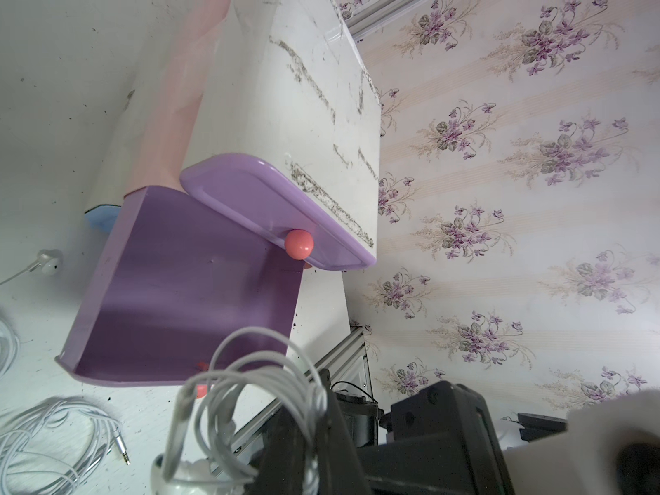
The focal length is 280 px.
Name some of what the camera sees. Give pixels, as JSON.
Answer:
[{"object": "open purple drawer", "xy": [180, 291]}]

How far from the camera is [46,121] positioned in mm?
236

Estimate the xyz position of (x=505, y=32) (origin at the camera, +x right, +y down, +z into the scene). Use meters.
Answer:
(0.369, -0.426, 0.606)

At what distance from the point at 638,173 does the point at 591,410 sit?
685 millimetres

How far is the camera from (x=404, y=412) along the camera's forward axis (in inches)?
6.29

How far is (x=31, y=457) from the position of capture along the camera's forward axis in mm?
206

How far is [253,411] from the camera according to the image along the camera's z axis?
1.357ft

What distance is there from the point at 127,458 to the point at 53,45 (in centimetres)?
37.9

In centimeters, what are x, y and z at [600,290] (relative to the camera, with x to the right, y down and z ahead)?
(52.4, 7.7, 57.3)

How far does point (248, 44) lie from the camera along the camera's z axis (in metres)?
0.183

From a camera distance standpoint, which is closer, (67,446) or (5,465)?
(5,465)

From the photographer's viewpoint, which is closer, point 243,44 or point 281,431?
point 281,431

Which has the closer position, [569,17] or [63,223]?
[63,223]

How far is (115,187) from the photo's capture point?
8.78 inches

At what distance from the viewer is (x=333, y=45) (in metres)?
0.235

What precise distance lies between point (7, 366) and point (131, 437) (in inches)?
4.98

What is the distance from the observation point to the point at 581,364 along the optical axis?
0.596 metres

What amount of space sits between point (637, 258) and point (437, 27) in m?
0.602
